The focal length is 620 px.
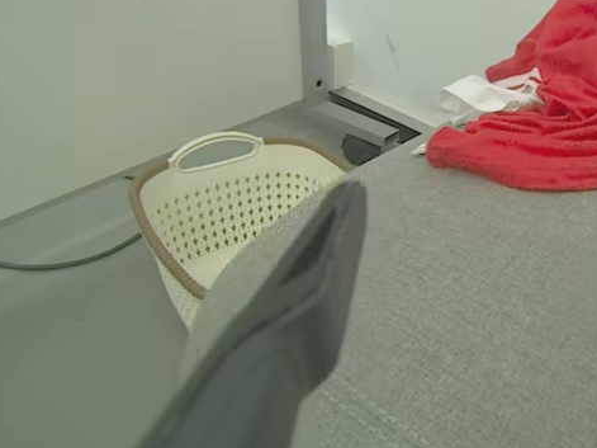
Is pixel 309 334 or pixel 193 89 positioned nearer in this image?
pixel 309 334

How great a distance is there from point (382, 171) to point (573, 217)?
140 mm

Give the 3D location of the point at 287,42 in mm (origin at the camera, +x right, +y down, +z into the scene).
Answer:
(-17, -302, 1048)

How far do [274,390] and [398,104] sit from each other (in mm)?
1049

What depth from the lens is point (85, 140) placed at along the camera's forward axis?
897 millimetres

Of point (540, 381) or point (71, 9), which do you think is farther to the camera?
point (71, 9)

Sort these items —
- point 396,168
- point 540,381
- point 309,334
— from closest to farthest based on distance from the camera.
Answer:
point 309,334, point 540,381, point 396,168

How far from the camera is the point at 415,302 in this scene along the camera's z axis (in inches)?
12.61

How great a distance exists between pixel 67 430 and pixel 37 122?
0.363 metres

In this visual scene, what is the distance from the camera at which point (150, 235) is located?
2.417 ft

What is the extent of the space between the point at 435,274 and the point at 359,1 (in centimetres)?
84.1

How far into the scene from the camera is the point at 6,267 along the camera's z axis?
955 mm

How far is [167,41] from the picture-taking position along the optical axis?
911 millimetres

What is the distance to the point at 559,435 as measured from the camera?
0.813 feet

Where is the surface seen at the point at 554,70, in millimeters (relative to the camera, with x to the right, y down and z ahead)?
(186, -114, 421)

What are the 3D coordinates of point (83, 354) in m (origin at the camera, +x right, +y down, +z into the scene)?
(-0.242, 0.152, 0.827)

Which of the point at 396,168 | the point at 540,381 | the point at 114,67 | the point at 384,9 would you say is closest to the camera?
the point at 540,381

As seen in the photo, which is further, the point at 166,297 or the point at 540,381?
the point at 166,297

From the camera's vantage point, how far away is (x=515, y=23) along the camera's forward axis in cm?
83.5

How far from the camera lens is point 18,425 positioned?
0.748 metres

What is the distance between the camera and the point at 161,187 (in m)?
0.844

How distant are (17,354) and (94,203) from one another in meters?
0.242

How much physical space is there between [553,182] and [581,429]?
0.164 meters
